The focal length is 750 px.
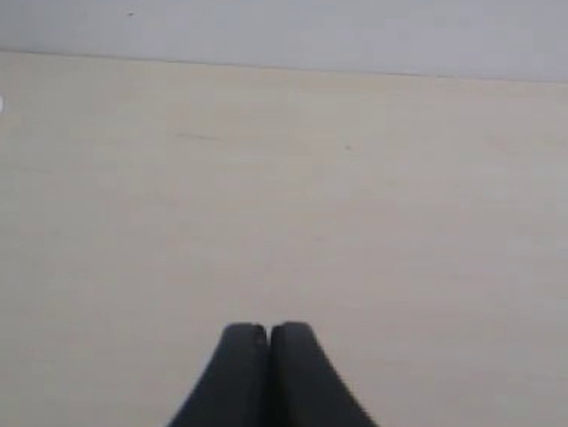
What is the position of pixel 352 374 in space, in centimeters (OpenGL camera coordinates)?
(3.4, -8.1, -38.7)

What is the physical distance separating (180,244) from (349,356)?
0.129 meters

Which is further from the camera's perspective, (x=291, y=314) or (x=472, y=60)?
(x=472, y=60)

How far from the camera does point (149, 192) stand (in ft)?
1.656

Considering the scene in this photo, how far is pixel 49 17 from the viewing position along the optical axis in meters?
0.661

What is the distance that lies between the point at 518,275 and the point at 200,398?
0.398m

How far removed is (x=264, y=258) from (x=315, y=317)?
0.057 meters

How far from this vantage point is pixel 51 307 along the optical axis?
41.0 cm

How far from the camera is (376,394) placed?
377 mm

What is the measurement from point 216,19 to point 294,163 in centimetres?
18.8

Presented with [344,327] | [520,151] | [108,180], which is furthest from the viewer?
[520,151]

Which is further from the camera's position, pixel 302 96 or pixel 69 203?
pixel 302 96

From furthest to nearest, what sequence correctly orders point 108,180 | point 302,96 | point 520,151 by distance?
point 302,96 → point 520,151 → point 108,180

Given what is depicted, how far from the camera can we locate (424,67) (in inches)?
27.01

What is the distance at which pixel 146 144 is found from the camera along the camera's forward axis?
0.556 m

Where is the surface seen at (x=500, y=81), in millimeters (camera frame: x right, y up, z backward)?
(198, 121, -691)

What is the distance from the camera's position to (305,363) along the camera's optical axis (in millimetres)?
102

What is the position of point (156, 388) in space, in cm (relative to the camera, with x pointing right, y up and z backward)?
(-6.2, -8.5, -37.1)

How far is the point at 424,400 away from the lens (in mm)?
376

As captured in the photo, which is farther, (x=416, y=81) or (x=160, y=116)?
(x=416, y=81)

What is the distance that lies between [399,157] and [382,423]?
25.0cm

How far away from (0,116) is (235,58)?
21.6 centimetres

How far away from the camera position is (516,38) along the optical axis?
668 millimetres
